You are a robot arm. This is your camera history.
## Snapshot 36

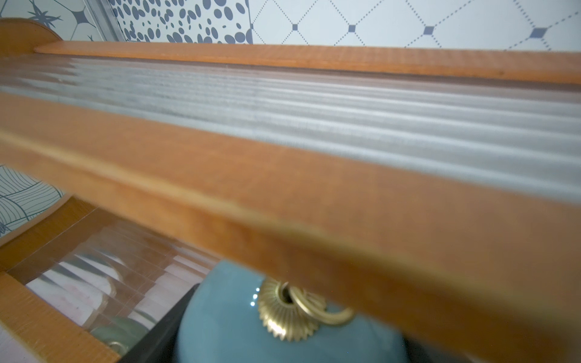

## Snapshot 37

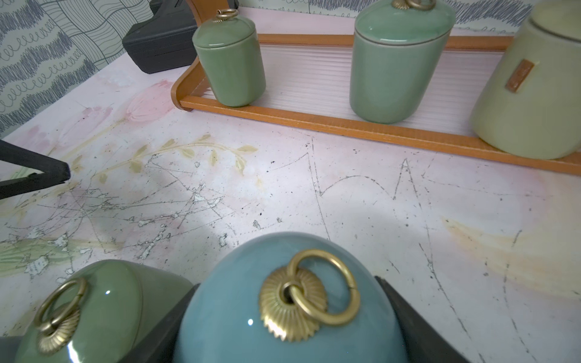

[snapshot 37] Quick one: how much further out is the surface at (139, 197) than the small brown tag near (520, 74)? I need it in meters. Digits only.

0.112

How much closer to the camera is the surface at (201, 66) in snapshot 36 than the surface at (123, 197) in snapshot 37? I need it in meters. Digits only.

0.158

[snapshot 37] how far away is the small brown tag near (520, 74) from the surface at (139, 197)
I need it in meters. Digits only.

0.388

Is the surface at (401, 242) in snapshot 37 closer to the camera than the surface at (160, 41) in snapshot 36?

yep

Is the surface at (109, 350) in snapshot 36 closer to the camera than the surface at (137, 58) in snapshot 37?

yep

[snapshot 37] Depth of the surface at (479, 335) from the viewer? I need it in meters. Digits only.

0.143

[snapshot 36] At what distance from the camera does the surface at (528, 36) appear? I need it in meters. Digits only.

0.147

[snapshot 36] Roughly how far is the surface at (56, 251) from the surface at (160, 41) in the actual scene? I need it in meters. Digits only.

0.370

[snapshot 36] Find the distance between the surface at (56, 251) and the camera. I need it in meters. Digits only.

0.183

